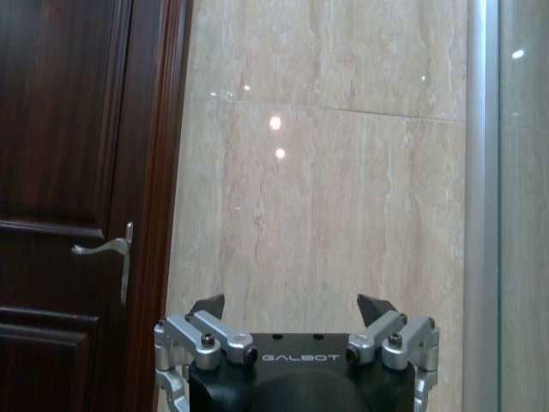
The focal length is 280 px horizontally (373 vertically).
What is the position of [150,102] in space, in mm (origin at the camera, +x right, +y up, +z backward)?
(-234, 150, -513)

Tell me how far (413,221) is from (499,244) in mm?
126

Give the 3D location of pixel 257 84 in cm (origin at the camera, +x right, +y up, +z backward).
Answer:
(-3.6, 17.4, -51.1)

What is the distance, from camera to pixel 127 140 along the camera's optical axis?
614 mm

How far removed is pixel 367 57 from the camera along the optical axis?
0.506m

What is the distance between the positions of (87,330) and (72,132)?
32.7 centimetres

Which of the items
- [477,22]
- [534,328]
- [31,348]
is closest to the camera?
[534,328]

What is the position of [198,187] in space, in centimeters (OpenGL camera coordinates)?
(-14.1, 3.1, -49.9)

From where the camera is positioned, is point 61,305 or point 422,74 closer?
point 422,74

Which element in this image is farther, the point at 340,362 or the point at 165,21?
the point at 165,21

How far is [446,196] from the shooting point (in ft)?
1.569

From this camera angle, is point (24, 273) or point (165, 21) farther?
point (24, 273)

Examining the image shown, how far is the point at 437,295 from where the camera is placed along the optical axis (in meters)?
0.465

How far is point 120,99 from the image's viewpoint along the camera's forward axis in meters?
0.623

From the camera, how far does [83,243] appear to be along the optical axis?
594mm

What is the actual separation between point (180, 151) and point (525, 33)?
60.5 cm

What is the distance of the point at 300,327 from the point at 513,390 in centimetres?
31.7

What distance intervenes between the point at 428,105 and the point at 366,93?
110 mm

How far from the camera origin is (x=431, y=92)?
0.495m

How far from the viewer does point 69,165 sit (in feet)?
2.017

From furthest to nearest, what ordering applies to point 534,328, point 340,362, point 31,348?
point 31,348 > point 534,328 > point 340,362

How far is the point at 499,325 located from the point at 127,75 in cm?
79.5

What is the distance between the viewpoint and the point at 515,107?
0.451 meters
